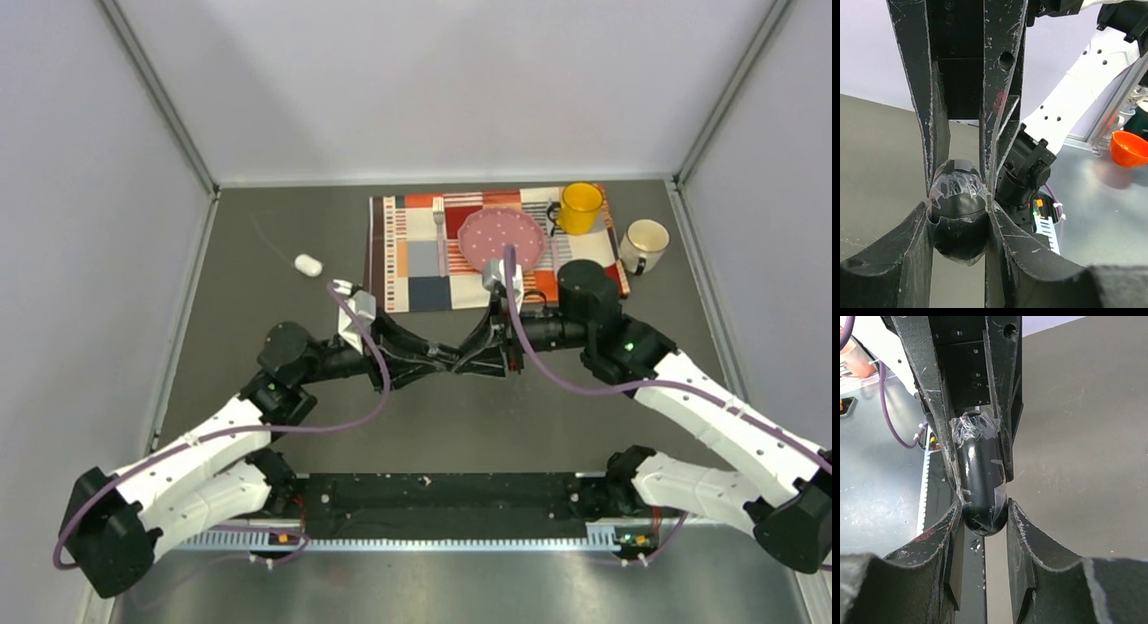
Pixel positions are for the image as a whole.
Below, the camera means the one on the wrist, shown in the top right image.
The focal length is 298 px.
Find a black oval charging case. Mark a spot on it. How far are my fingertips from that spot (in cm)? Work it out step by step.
Where the fingertips would meet: pixel (959, 208), depth ≈ 14.9 cm
Black oval charging case: pixel (955, 201), depth ≈ 11.0 cm
Ahead = object depth - fingertip depth = 11.0 - 14.9 = -3.9 cm
Right of the fingertips ≈ -0.2 cm
Down from the fingertips ≈ -0.7 cm
Distance = sqrt(ahead^2 + right^2 + down^2) = sqrt((-3.9)^2 + (-0.2)^2 + (-0.7)^2) = 4.0 cm
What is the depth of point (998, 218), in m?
0.117
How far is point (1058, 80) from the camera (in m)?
0.744
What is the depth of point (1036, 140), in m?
0.464
